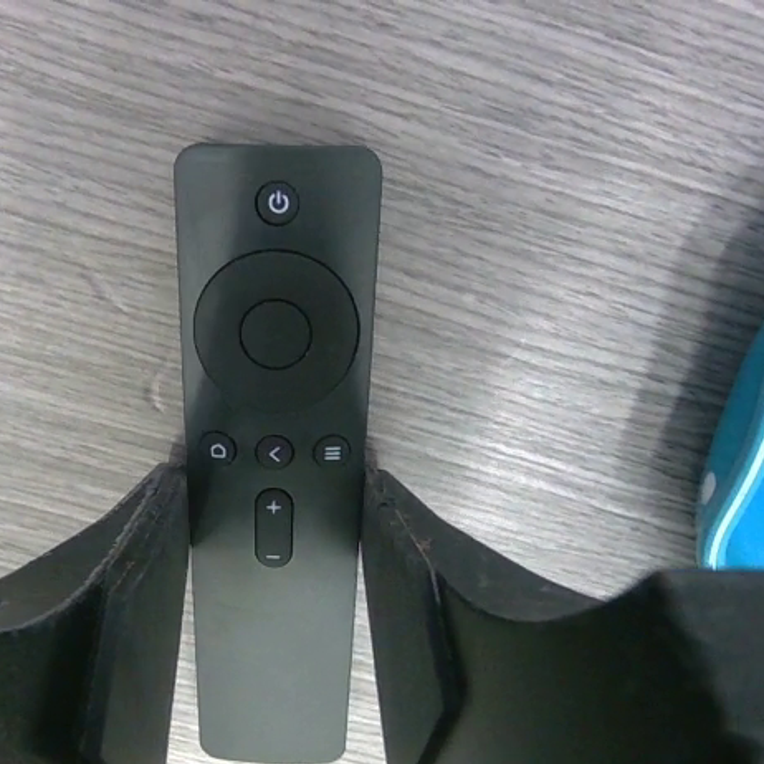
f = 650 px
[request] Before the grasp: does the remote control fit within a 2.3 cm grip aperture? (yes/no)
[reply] No
